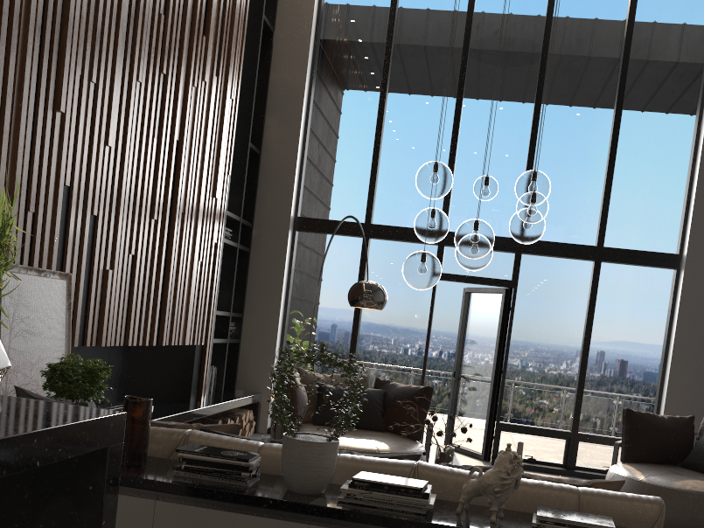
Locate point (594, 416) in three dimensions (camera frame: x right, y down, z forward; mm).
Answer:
(2690, 1684, 8330)

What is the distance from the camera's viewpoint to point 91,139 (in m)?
4.88

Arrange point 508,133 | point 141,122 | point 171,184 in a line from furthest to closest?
point 508,133 → point 171,184 → point 141,122

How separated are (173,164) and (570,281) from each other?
4.61 meters

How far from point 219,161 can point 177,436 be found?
4.26 m

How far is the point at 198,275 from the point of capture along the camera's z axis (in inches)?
270

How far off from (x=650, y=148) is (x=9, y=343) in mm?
6968

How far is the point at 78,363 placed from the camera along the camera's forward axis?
9.94 ft

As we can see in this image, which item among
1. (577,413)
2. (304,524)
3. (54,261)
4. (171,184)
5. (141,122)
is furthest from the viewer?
(577,413)

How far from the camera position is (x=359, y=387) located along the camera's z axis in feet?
9.26

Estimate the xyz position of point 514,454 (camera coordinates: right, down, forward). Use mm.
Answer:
(587, 681, 2688)

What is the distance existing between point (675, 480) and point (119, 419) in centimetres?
587

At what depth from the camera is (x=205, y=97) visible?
6.67m

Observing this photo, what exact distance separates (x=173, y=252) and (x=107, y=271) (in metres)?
1.07

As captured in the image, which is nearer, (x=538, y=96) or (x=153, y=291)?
(x=153, y=291)

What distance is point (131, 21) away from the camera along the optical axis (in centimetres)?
530

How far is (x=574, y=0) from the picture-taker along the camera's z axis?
8.83 m

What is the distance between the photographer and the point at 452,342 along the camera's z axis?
2578cm

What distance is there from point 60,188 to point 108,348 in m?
2.06

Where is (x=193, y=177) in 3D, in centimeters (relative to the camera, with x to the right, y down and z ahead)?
(-131, -70, 654)

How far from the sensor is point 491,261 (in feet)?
28.5

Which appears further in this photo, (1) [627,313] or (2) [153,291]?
(1) [627,313]
